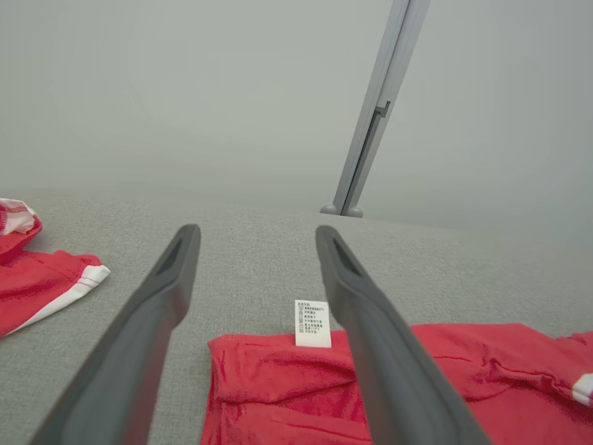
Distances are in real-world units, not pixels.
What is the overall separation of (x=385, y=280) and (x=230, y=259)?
0.166 m

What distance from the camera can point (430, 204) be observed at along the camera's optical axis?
0.801 metres

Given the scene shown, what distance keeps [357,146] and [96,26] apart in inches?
22.99

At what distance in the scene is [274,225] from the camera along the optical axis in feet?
1.292

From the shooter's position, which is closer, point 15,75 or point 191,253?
point 191,253

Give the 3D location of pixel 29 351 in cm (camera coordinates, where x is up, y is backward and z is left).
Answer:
(-9.0, -18.5, 18.3)

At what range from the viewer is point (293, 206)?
0.750 m

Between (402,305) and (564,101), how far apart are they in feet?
2.362

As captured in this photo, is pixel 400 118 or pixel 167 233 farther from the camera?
pixel 400 118

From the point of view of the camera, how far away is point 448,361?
0.243 meters

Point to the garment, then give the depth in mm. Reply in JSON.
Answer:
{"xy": [280, 384], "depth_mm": 195}

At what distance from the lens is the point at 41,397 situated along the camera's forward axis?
0.166 meters

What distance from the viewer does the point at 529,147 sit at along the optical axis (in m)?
0.742

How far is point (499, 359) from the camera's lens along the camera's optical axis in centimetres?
24.0

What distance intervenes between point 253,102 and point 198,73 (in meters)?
0.123

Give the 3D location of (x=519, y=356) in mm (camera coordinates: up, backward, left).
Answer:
(-104, -245, -172)

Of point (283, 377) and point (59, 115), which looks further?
point (59, 115)

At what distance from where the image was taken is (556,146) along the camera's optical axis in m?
0.749
